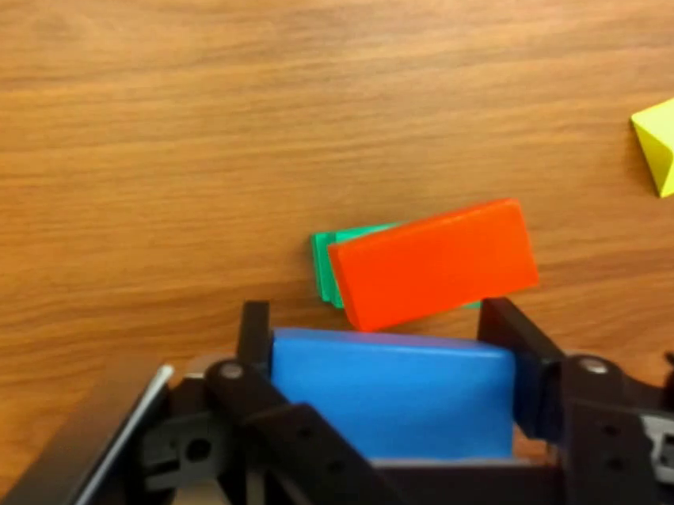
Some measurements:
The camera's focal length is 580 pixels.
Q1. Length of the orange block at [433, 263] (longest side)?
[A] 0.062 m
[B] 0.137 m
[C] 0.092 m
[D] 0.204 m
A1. [A]

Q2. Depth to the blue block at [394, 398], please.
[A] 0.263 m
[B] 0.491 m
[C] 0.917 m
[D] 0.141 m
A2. [D]

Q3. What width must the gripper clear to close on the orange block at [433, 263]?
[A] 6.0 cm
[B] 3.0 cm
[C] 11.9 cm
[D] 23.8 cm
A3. [B]

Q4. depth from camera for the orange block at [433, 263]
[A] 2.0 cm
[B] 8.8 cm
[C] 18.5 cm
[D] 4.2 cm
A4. [C]

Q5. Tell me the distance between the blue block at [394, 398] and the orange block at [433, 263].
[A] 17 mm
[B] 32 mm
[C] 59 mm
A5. [C]

